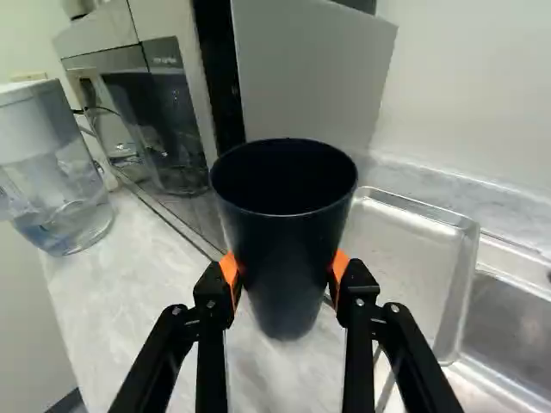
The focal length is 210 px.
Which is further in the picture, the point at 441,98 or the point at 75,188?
the point at 441,98

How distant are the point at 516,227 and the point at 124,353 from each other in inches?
25.76

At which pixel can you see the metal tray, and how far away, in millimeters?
(405, 258), 346 millimeters

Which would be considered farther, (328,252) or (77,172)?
(77,172)

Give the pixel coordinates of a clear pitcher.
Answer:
(44, 163)

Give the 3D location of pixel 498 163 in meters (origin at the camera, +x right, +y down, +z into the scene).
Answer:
(0.399, -0.097, 0.368)

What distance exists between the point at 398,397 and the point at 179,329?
23.2 cm

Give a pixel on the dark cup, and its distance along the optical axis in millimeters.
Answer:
[287, 296], 136 millimeters

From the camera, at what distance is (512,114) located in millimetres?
326

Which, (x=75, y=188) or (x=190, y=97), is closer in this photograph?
(x=190, y=97)

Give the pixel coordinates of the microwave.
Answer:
(163, 113)

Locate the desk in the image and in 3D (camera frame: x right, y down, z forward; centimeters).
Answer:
(129, 274), at (-24.9, 9.6, 32.7)

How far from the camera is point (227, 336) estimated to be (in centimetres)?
25.1

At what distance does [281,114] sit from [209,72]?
0.259 ft

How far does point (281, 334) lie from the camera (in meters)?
0.180

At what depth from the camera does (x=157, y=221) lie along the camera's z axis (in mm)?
433

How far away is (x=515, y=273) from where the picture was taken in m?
0.320

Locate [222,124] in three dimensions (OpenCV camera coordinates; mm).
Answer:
(-48, -71, 158)

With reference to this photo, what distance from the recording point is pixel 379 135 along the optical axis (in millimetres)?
477

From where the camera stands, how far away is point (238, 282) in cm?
14.8

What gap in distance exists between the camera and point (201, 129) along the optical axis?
0.540 ft

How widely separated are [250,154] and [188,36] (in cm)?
8.2
